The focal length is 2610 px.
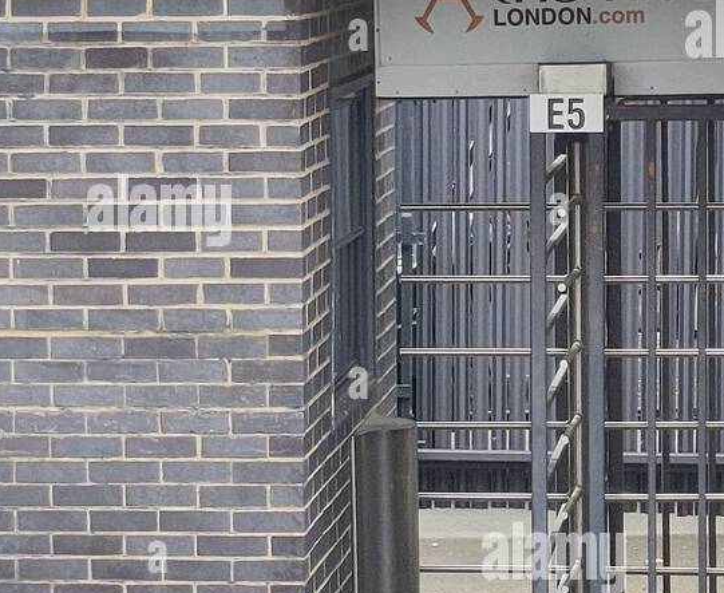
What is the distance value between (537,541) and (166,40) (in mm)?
2340

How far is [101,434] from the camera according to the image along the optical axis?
8620 millimetres

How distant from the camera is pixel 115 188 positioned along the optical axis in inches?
336

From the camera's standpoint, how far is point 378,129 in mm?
10782

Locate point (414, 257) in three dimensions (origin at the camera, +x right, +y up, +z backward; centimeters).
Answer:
(29, 22, -1483)

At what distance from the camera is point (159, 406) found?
8587 mm

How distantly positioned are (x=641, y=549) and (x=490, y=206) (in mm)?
2891

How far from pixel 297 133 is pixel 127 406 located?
3.49 ft

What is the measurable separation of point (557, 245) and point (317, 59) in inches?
74.9

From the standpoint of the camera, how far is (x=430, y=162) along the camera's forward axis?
590 inches

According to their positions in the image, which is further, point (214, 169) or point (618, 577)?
point (618, 577)

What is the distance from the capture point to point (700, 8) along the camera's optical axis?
9.09m

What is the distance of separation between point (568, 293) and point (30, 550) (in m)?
2.46

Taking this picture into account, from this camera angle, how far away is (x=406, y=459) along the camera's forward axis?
9806 mm

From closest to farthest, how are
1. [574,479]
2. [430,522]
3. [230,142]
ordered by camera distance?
1. [230,142]
2. [574,479]
3. [430,522]

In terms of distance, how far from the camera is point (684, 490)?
14.8m

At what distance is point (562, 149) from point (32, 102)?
2.68m

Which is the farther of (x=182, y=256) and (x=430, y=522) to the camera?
(x=430, y=522)

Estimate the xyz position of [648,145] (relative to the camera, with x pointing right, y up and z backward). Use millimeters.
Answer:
(1098, 582, -10150)

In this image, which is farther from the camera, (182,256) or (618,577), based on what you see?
(618,577)

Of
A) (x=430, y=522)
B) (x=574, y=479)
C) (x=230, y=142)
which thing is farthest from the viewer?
(x=430, y=522)

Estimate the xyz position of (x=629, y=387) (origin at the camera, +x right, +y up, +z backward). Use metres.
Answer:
(1.46, -0.50, -14.47)

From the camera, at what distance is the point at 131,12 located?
27.8 feet
